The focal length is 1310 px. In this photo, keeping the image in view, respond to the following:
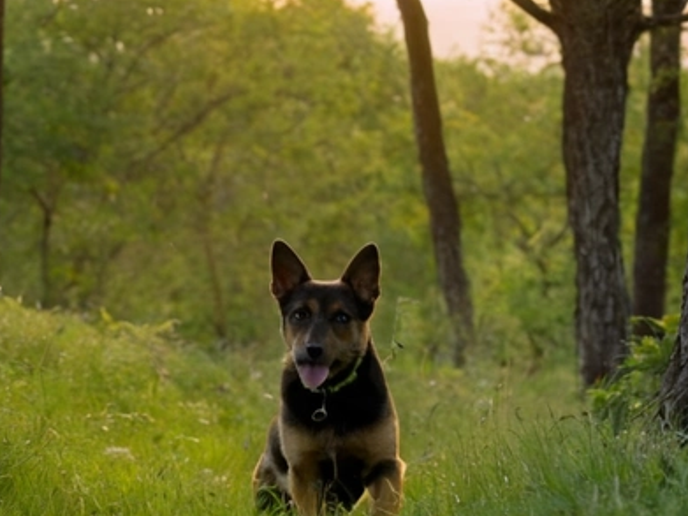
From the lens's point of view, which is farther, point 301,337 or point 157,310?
point 157,310

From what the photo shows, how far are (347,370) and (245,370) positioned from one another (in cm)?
987

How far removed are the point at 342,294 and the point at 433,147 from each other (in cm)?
1231

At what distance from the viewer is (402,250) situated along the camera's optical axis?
6147 centimetres

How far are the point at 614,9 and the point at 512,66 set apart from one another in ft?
123

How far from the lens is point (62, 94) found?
40.8m

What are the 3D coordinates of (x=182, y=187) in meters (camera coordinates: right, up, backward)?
(-6.00, 2.61, -48.55)

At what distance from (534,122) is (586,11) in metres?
31.5

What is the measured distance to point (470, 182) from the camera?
4433cm

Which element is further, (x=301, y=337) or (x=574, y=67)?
(x=574, y=67)

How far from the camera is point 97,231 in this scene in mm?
46774

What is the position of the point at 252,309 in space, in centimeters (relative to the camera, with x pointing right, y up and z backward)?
(-374, -208, -5353)

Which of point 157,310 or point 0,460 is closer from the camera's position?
point 0,460

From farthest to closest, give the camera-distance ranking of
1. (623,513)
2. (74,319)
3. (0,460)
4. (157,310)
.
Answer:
(157,310), (74,319), (0,460), (623,513)

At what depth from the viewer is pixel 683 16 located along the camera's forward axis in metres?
14.2

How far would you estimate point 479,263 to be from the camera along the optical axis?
56.1 metres

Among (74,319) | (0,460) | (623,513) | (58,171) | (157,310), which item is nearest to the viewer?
(623,513)

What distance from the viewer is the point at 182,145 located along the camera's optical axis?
157 feet

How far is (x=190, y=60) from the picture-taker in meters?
46.7

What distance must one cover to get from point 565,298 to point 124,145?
15377mm

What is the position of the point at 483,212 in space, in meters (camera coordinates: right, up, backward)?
(4.87, 1.60, -46.21)

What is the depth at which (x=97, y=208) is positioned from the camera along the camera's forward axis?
46.3 meters

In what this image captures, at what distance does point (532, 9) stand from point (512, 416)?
476 cm
